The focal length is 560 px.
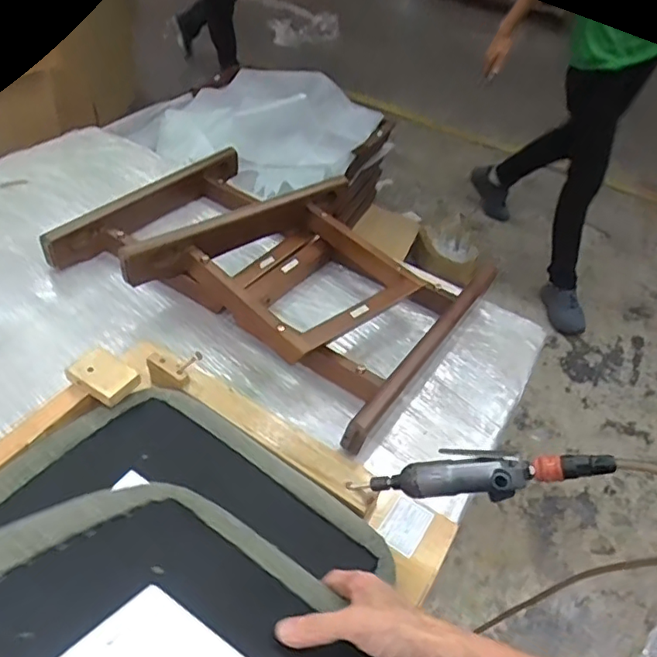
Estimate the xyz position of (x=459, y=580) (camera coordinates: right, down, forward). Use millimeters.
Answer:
(338, 652, 1453)

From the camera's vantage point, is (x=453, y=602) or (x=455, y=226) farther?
(x=455, y=226)

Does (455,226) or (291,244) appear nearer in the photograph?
(291,244)

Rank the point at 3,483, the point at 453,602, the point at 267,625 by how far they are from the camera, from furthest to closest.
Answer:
1. the point at 453,602
2. the point at 3,483
3. the point at 267,625

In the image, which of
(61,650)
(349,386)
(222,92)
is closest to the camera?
(61,650)

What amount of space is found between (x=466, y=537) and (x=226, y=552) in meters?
1.189

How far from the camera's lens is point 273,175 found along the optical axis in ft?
5.471

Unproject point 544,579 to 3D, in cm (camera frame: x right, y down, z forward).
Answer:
(57.2, 66.7, 148.9)

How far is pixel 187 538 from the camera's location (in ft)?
1.612

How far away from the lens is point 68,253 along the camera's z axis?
967 millimetres

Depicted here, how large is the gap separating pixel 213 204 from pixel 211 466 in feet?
2.082

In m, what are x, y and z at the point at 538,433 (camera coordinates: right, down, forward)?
(0.694, 0.348, 1.861)

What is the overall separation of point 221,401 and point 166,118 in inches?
49.55

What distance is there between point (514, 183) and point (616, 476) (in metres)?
1.276

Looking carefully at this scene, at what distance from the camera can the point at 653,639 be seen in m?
1.379

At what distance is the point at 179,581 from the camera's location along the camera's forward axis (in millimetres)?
441

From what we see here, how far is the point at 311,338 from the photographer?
2.677 feet

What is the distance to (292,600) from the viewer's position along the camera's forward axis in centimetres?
47.0

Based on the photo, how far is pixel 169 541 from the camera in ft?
1.570

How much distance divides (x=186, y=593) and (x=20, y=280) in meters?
0.703

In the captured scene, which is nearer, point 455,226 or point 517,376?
point 517,376

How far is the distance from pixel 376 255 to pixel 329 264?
0.112 meters

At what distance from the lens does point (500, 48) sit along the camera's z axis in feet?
4.564
